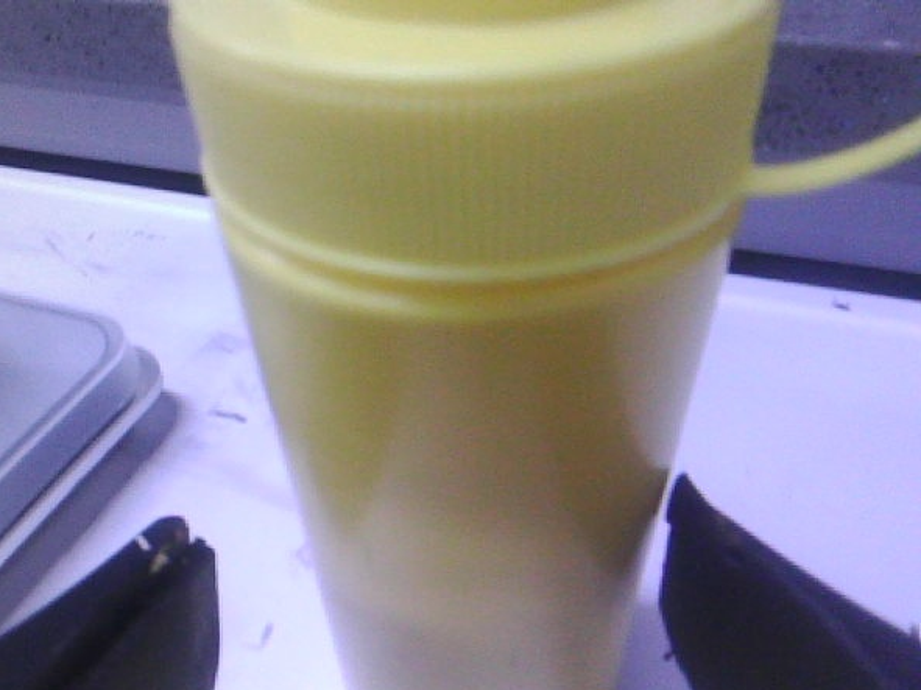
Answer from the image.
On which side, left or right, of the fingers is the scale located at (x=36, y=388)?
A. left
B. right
A. left
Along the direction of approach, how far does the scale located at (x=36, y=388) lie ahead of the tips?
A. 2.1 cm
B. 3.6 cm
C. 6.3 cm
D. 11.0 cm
D. 11.0 cm
